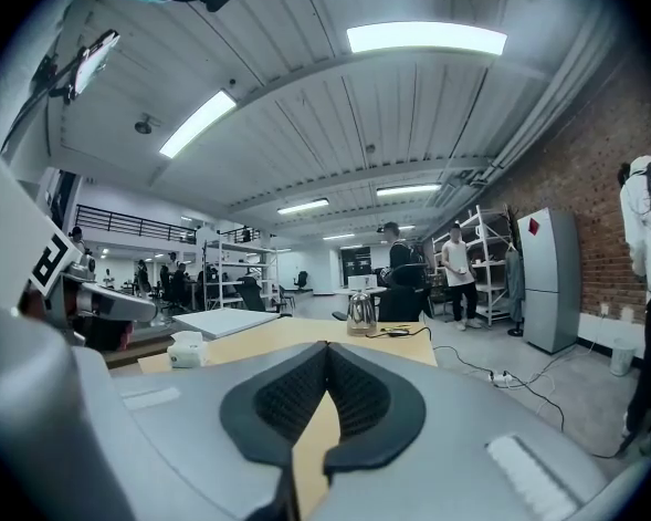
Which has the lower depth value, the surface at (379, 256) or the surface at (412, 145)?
The surface at (412, 145), by the look of it.
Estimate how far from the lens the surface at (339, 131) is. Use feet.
The surface at (339, 131) sits about 6.0 feet away.
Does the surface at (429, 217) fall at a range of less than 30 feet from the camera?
yes
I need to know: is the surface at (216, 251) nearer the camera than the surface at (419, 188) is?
no
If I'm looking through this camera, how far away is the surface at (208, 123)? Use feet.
It's about 3.6 feet away.
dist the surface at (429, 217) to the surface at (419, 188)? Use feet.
Looks like 7.8 feet.
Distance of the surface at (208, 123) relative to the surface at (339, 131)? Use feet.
It's about 4.9 feet.
